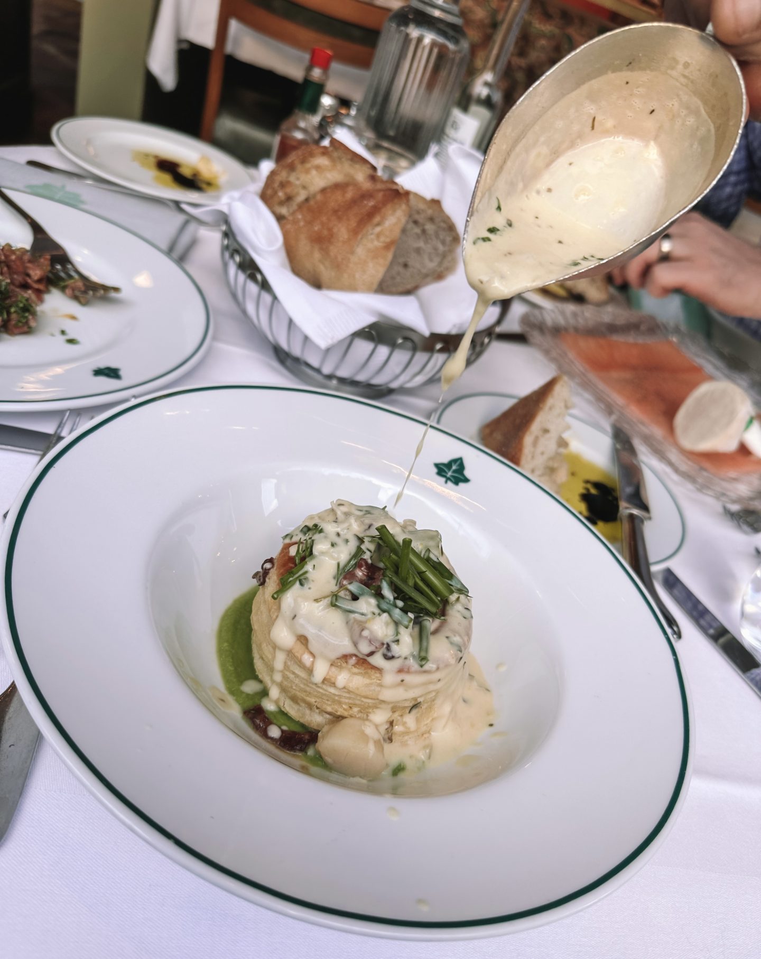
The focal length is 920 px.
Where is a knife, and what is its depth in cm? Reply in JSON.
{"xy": [636, 519], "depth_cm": 59.9}
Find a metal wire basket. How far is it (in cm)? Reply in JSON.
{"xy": [349, 356], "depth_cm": 60.3}
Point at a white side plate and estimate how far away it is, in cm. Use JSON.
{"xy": [148, 138], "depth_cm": 92.3}
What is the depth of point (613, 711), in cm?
45.9
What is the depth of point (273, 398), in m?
0.554
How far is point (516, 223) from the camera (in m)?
0.514
